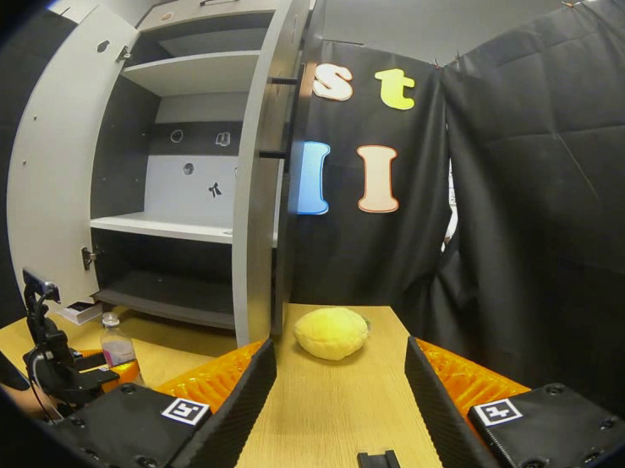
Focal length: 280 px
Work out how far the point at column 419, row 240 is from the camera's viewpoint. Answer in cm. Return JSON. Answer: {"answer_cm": 102.5}
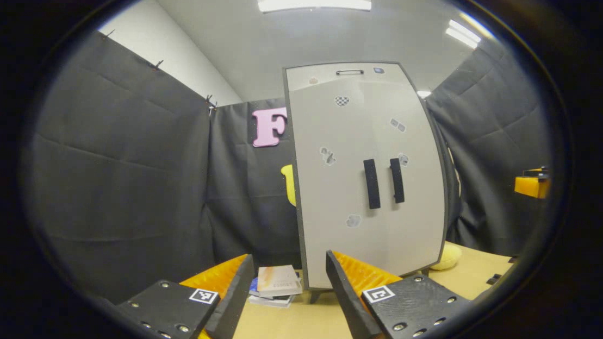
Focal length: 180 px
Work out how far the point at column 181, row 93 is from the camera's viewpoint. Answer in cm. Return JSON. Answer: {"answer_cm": 90.8}
